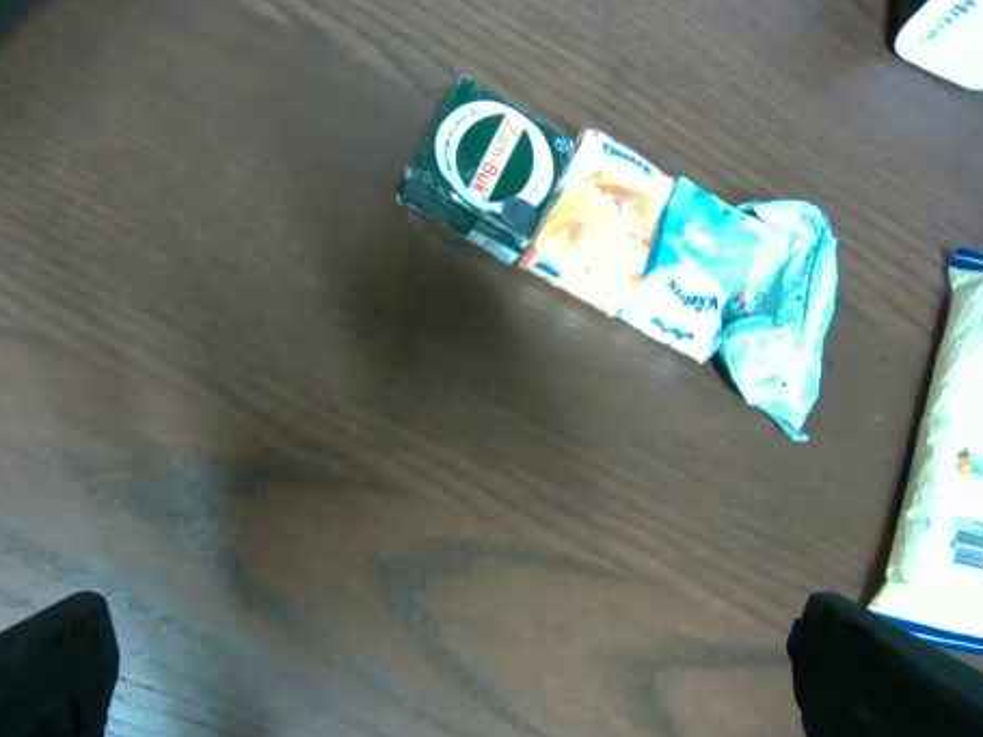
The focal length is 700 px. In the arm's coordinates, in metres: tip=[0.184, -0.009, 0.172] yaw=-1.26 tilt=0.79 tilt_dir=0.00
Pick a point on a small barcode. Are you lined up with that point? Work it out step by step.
Small barcode: at (973, 539)
Going straight down, the gripper lands at: (300, 607)
Gap right in the image ≈ 0.325 m
Gap up in the image ≈ 0.032 m
Image right, in the arm's axes = (cos(yaw), sin(yaw)) = (cos(-1.26), sin(-1.26)) = (0.306, -0.952)
Image up, in the arm's axes = (-sin(yaw), cos(yaw)) = (0.952, 0.306)
Move = gap right · image right + gap up · image up = 0.325 · (0.306, -0.952) + 0.032 · (0.952, 0.306) = (0.130, -0.300) m
Goal = tip + move = (0.184, -0.009) + (0.130, -0.300) = (0.314, -0.309) m
Length of the move = √(0.130² + (-0.300)²) = 0.327 m
Lined up (within 0.02 m)? 0.327 ≥ 0.02, so no
